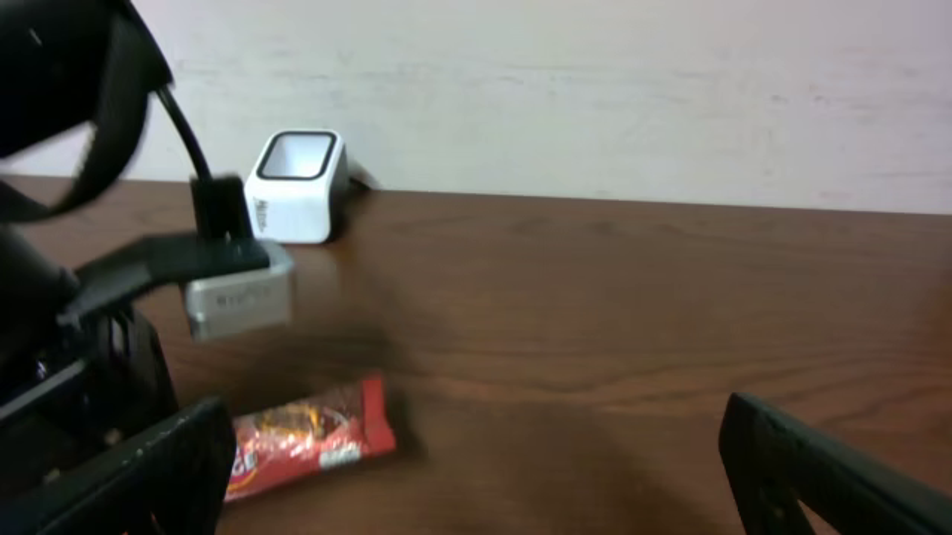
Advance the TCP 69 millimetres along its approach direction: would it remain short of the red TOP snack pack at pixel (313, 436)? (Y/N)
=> Y
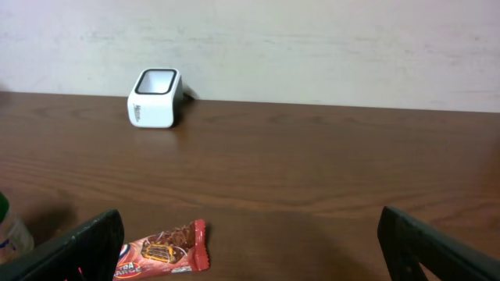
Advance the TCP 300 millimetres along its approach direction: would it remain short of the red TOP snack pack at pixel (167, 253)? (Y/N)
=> N
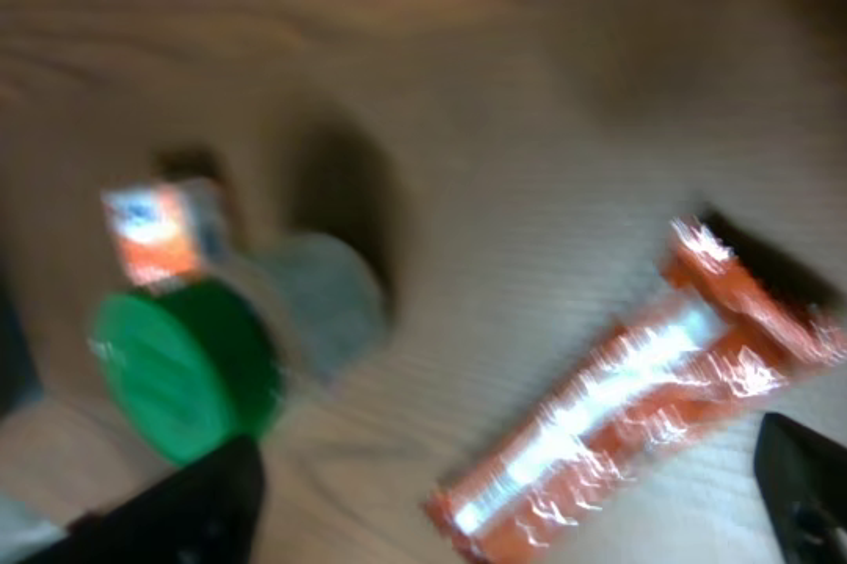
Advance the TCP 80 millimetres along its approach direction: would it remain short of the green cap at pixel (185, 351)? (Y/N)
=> N
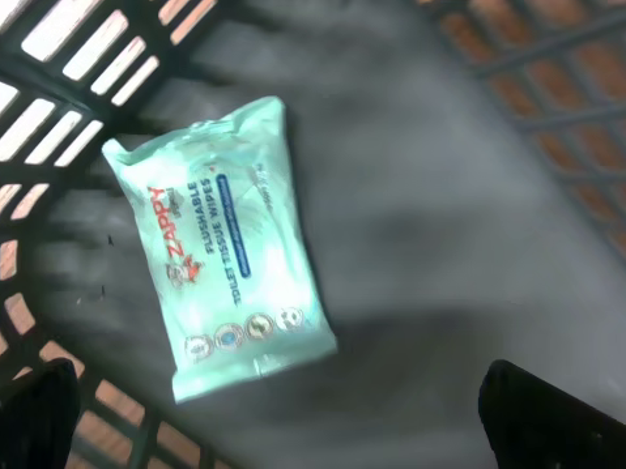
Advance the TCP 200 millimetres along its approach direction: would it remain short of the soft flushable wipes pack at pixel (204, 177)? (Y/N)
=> N
